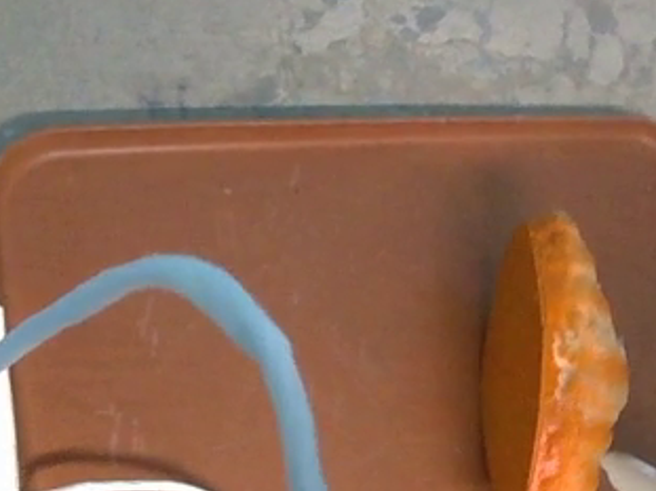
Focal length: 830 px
- Need depth of the flat brown tray at (298, 222) from the camera. Roughly is fine.
- Maybe 37 centimeters.
- Checking: how far is the point at (391, 203) from my camera right now? Roughly is fine.
- 39 centimeters from the camera.
- The point at (83, 489) and the point at (425, 34): which is further from the camera?
- The point at (425, 34) is the farther one.
- How far is the flat brown tray at (298, 222) from the orange-brown glossy plastic roll at (553, 382)? Roughly is fine.
- Somewhere around 13 centimeters.
- Order the point at (346, 95) and the orange-brown glossy plastic roll at (553, 382) by distance to the camera: which is closest?
- Looks like the orange-brown glossy plastic roll at (553, 382).
- Which is nearer to the camera, would you say: the point at (595, 232) or the point at (222, 258)?
- I'd say the point at (222, 258).
- Kindly provide the distance between the point at (595, 232) and the point at (425, 34). Roughly is fine.
- It's about 14 centimeters.
- Find the distance between the point at (133, 390) and the camera. Roughly is fine.
- The camera is 32 centimeters from the point at (133, 390).
